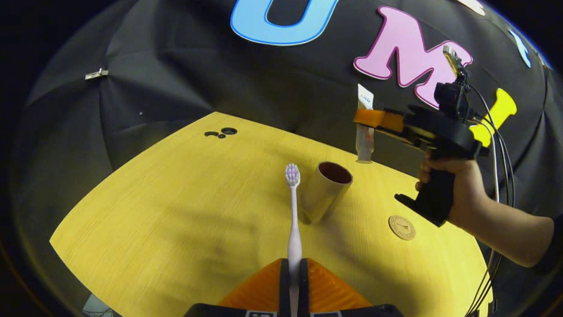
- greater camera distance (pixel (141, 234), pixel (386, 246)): pixel (386, 246)
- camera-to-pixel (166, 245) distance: 22.9 cm
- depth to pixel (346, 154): 68.2 cm
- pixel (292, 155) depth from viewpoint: 57.3 cm
